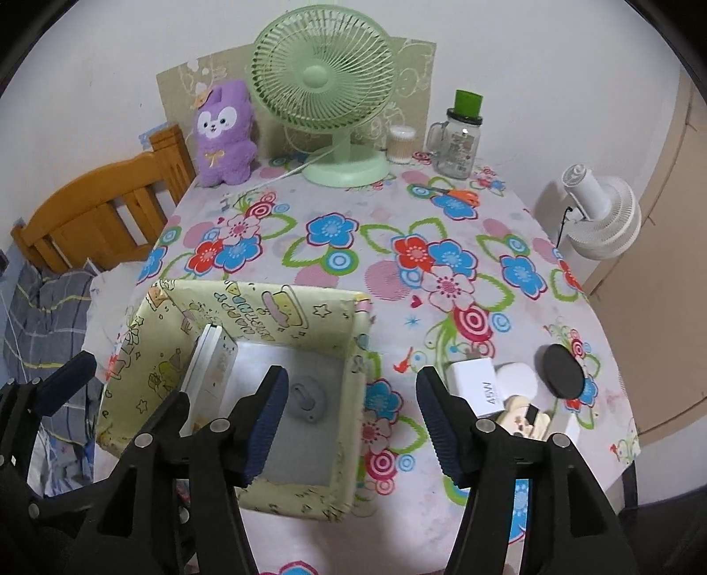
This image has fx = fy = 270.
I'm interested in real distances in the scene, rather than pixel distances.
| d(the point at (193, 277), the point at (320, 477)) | 31 cm |
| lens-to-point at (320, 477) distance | 20 cm |
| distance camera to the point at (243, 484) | 6 cm |
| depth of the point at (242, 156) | 45 cm |
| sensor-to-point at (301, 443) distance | 22 cm |
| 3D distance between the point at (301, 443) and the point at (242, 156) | 50 cm |
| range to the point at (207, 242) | 38 cm |
